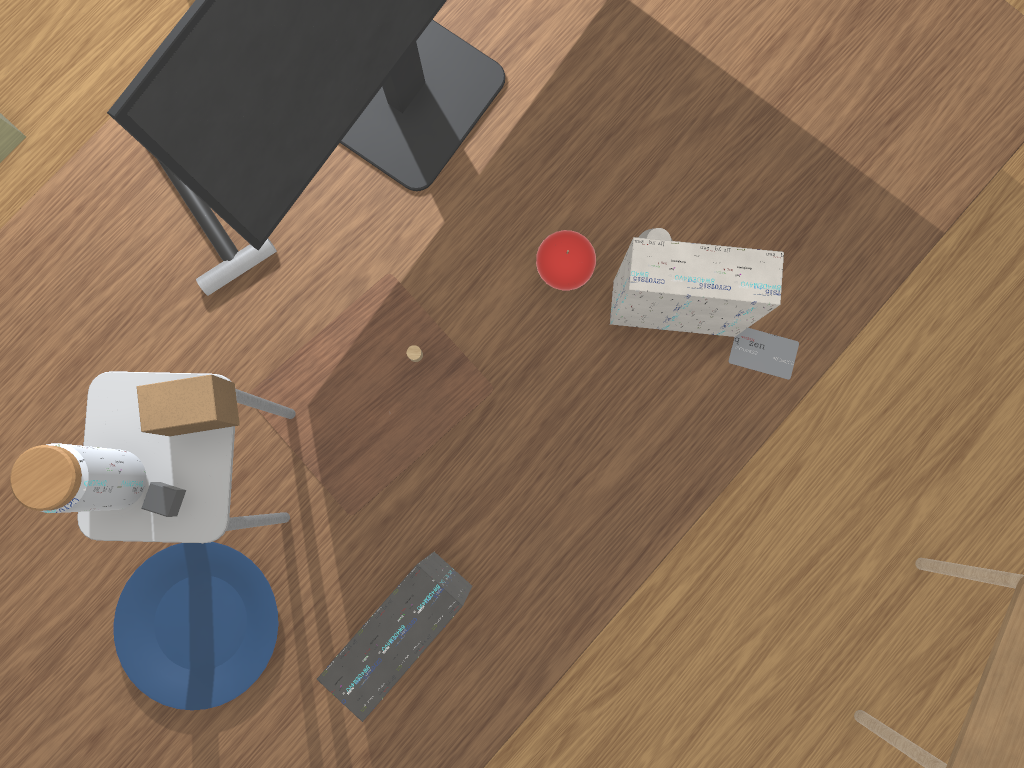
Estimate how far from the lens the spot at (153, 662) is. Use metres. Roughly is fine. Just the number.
1.13
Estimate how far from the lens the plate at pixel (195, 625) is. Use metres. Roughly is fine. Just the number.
1.14
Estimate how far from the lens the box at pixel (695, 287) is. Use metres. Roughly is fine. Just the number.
0.98
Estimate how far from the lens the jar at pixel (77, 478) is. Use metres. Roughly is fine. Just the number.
0.75
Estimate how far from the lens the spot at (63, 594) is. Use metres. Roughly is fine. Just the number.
1.15
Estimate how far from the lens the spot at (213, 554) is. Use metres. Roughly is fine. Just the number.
1.14
